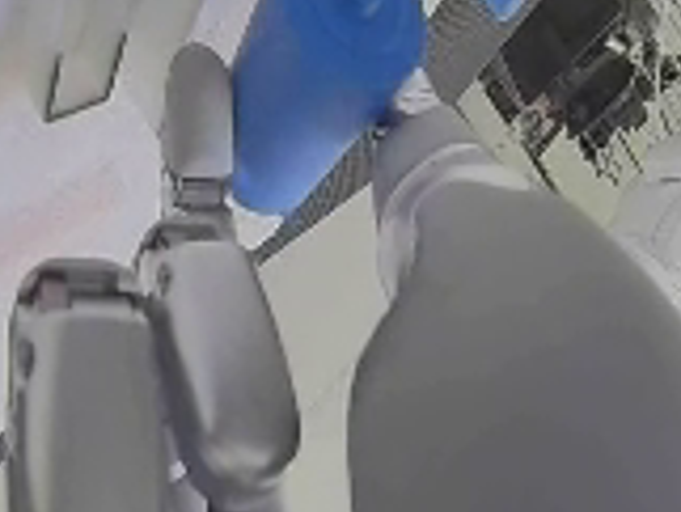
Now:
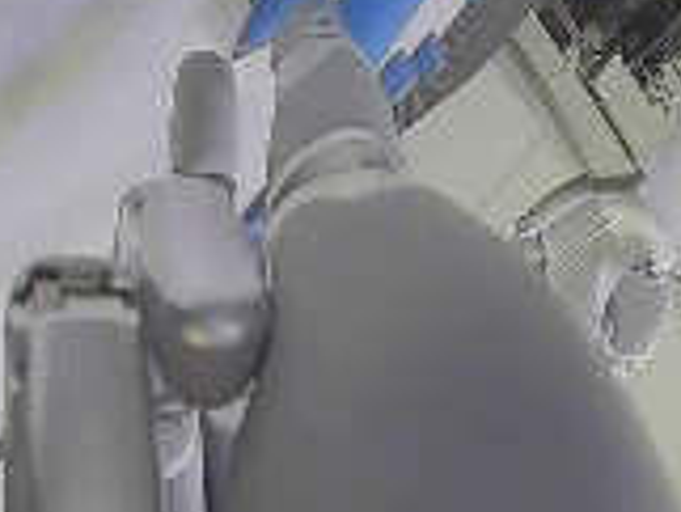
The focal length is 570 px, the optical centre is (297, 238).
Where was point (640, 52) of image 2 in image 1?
[587, 125]
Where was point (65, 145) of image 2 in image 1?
out of view
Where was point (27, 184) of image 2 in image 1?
out of view
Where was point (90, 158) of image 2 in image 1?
out of view
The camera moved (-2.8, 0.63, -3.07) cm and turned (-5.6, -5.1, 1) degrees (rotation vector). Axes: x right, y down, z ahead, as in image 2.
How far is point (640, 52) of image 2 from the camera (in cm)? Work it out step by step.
In image 1: (587, 125)
Lens distortion: too large to triangulate
Depth ≈ 170.8 cm
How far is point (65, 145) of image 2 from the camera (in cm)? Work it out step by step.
In image 1: out of view, so can't triangulate
Depth ≈ 15.1 cm
